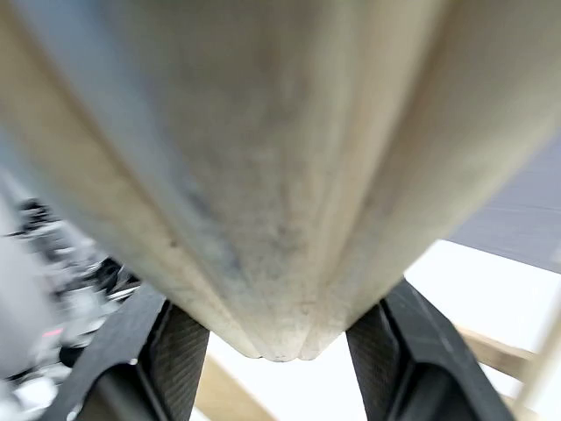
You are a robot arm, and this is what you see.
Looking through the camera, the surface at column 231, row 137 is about 35 mm away.
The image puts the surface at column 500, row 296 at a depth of 400 mm.
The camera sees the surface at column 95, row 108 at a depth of 33 mm.
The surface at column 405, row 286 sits 67 mm from the camera.
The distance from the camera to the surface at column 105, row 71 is 31 mm.
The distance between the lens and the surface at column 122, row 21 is 28 mm.
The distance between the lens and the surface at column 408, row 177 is 39 mm.
